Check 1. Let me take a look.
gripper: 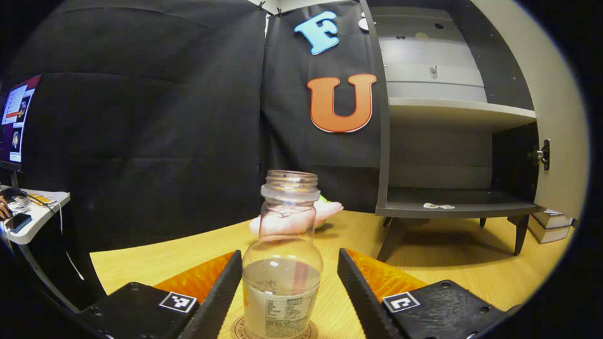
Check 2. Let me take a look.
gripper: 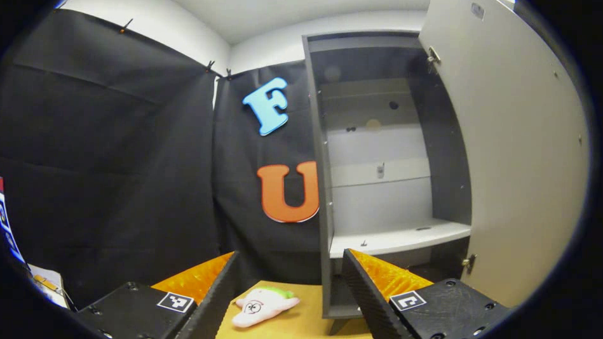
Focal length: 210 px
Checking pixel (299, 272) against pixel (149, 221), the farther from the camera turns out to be pixel (299, 272).
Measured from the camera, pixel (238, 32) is 178.2 centimetres away.
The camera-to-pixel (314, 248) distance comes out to 84.4 centimetres.
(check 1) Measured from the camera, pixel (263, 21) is 93.6 centimetres away.
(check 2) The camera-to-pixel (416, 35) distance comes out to 41.9 centimetres.
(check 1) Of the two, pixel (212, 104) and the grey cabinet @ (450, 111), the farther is pixel (212, 104).
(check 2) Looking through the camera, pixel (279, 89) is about 107.6 centimetres away.
